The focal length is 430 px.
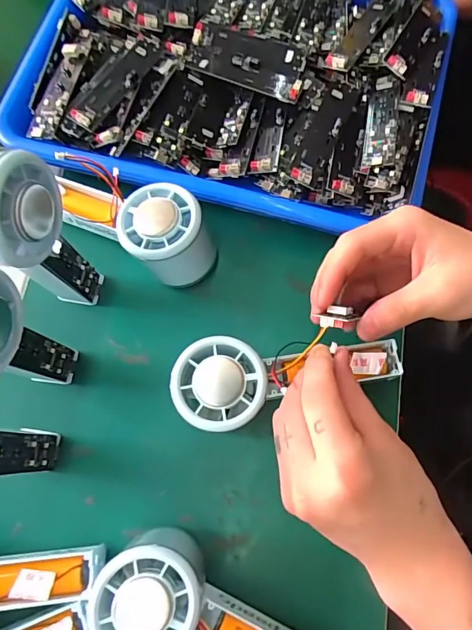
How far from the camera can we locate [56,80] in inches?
14.32

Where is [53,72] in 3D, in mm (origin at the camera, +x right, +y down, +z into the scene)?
(-145, -196, 369)

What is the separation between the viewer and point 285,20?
0.356 meters

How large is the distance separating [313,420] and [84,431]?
18.8 centimetres

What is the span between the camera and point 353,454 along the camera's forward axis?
0.196m

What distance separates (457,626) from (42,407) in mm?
296

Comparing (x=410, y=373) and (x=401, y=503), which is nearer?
(x=401, y=503)

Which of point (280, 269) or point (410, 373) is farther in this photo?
point (410, 373)

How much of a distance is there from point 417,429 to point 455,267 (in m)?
0.179

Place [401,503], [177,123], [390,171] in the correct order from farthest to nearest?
[177,123] → [390,171] → [401,503]

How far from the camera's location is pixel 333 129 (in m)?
0.320

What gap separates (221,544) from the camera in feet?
0.952

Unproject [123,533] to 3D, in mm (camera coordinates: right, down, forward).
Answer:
(-73, 147, 297)

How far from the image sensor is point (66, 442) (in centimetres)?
32.2

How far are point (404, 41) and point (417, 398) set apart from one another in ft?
0.977

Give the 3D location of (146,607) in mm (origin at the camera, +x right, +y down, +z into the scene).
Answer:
(-46, 155, 233)

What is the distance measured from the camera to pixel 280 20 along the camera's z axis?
14.01 inches

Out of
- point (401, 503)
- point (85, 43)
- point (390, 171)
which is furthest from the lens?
point (85, 43)

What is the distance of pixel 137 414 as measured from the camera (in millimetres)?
323

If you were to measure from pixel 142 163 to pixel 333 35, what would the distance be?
18.9cm

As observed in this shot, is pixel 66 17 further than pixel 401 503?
Yes

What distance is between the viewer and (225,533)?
29.2cm

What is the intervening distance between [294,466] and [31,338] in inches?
7.01
